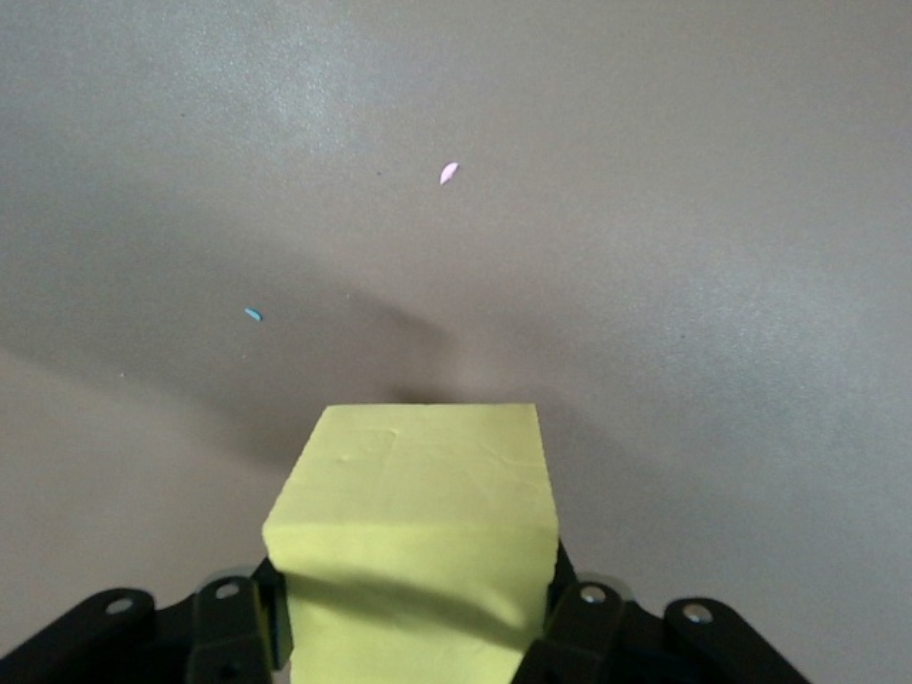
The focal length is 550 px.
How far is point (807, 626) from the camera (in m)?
0.25
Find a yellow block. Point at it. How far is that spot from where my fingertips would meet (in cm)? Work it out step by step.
Where the fingertips would meet: at (425, 556), depth ≈ 16.4 cm
Yellow block: at (409, 530), depth ≈ 11.3 cm
Ahead = object depth − fingertip depth = 11.3 − 16.4 = -5.1 cm
Right of the fingertips ≈ 0.0 cm
Down from the fingertips ≈ -2.5 cm
Straight-line distance = √(ahead² + right² + down²) = √((-5.1)² + 0.0² + (-2.5)²) = 5.7 cm
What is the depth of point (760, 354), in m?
0.22
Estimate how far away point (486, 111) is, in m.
0.20
